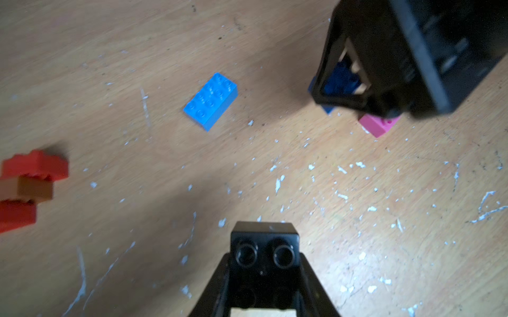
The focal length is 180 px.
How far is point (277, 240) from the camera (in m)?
0.082
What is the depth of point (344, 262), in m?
0.188
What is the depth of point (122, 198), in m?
0.196
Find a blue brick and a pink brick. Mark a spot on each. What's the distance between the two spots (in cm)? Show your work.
Blue brick: pixel (217, 95), depth ≈ 20.9 cm
Pink brick: pixel (376, 124), depth ≈ 21.3 cm
Difference in the image plane ≈ 19.1 cm
Depth difference = 21.3 − 20.9 = 0.4 cm
Straight-line distance = √(difference in the image plane² + depth difference²) = √(19.1² + 0.4²) = 19.1 cm
